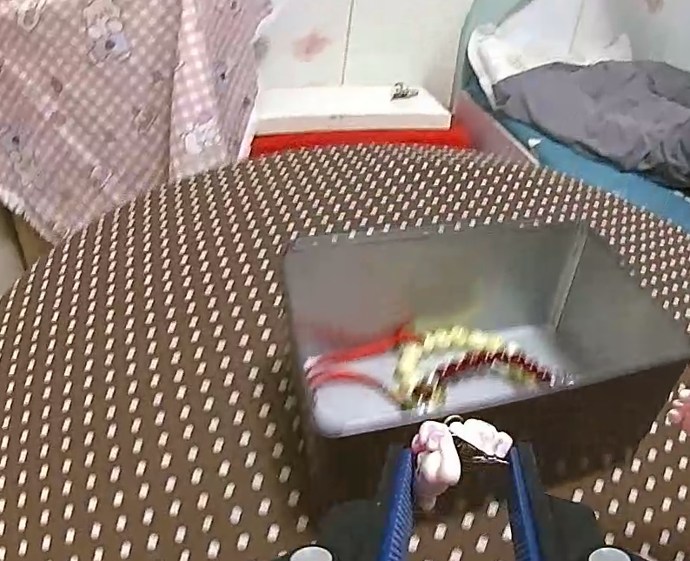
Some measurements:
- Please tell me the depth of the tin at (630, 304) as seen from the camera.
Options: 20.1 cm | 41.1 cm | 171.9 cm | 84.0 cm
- 20.1 cm
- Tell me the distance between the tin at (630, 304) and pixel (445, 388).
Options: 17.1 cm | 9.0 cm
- 9.0 cm
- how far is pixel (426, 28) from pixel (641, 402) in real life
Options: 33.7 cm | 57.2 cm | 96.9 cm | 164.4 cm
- 164.4 cm
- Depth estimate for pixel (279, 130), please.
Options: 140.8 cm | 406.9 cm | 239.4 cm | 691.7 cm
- 140.8 cm
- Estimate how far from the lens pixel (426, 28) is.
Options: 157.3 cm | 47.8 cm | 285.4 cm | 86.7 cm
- 157.3 cm
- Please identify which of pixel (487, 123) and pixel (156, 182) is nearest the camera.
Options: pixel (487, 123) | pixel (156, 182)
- pixel (156, 182)
